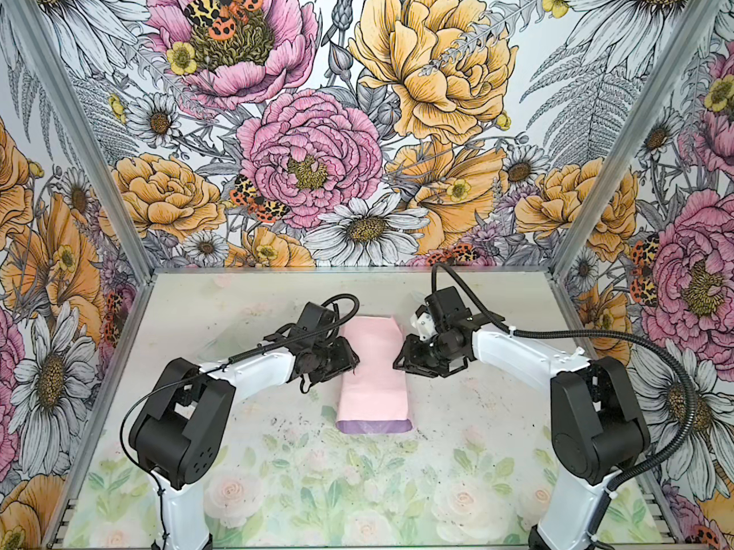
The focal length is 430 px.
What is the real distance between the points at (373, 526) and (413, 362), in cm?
31.4
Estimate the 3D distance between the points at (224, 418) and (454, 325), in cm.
41.2
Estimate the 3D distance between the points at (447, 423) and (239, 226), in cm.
73.2
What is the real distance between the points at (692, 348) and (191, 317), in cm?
110.9
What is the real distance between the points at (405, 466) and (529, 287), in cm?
66.7
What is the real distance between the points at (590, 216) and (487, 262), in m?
0.29
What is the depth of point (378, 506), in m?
0.83
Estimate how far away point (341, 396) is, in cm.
90.4
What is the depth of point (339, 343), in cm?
87.7
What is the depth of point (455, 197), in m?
1.11
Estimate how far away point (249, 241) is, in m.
1.22
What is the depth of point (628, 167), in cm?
100.2
